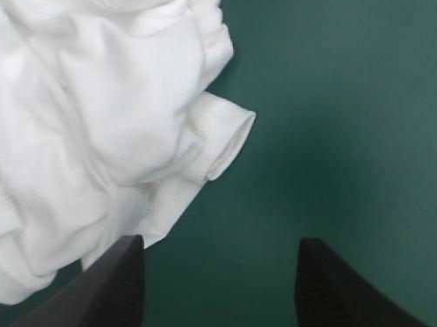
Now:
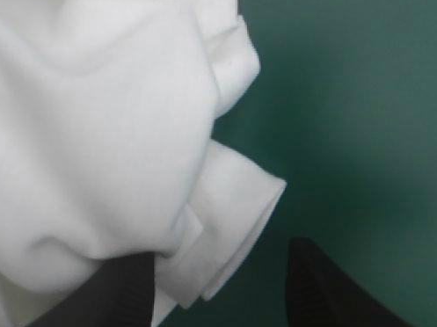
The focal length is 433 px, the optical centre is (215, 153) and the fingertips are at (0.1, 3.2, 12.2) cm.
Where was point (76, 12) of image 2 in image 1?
[140, 24]
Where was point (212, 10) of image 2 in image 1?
[207, 21]
